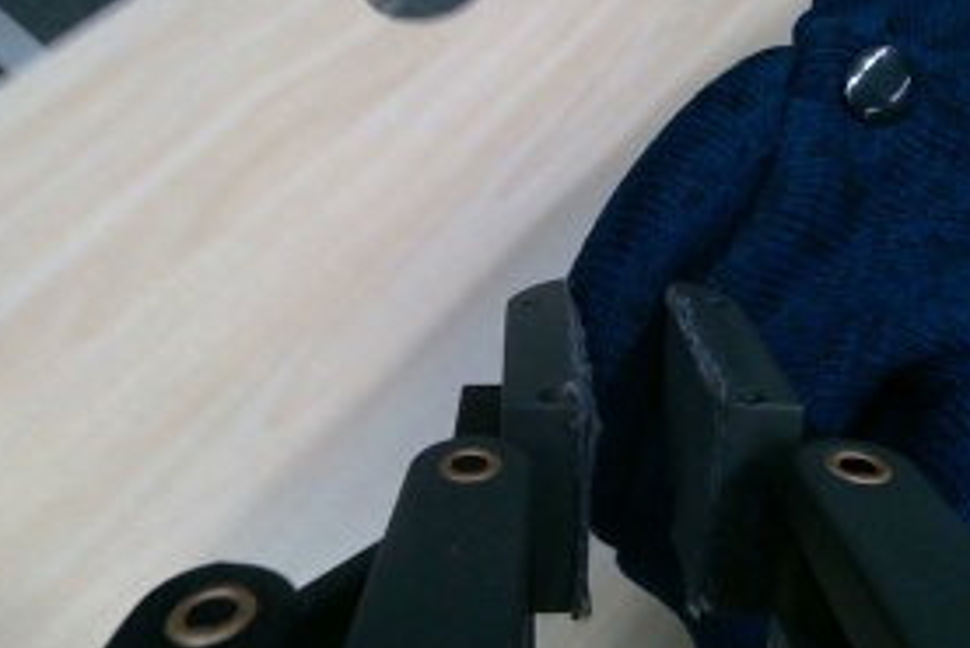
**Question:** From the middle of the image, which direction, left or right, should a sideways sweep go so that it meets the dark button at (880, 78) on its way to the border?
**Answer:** right

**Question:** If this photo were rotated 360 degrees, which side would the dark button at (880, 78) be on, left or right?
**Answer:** right

